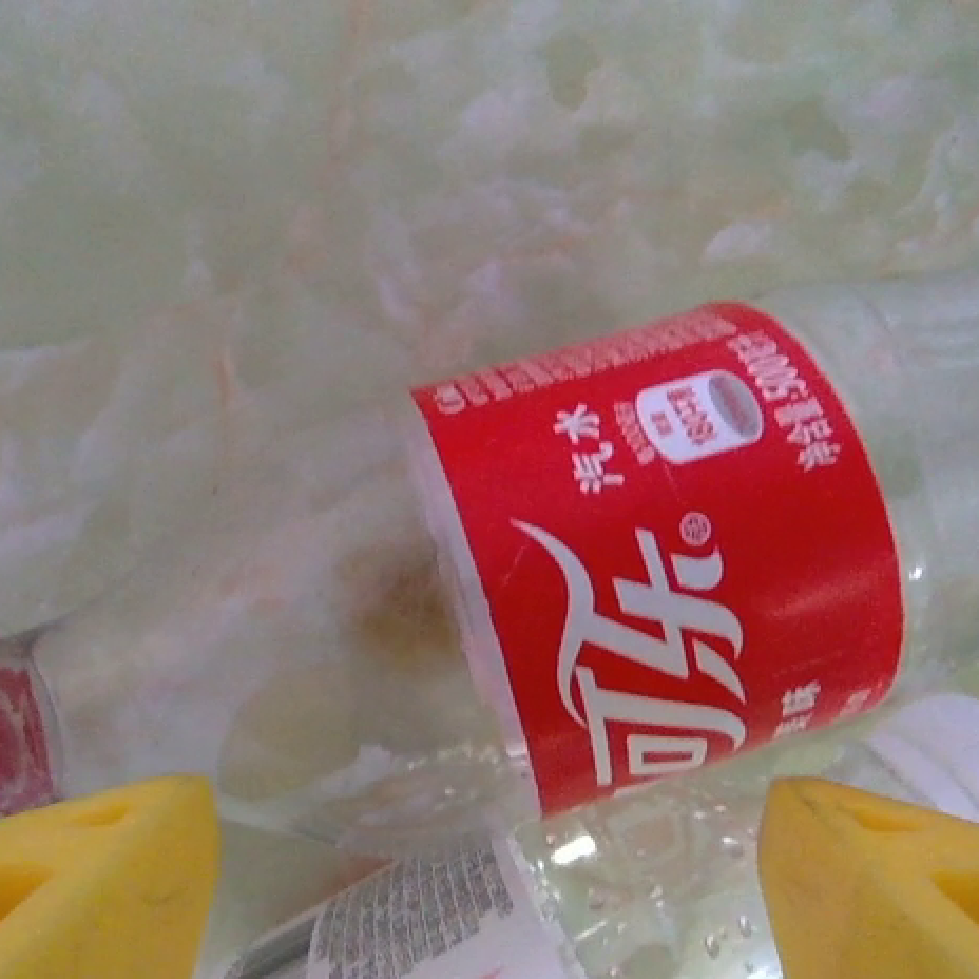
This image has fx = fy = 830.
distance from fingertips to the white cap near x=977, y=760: 3 in
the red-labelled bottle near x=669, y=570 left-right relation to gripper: right
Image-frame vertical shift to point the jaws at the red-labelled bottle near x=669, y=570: up
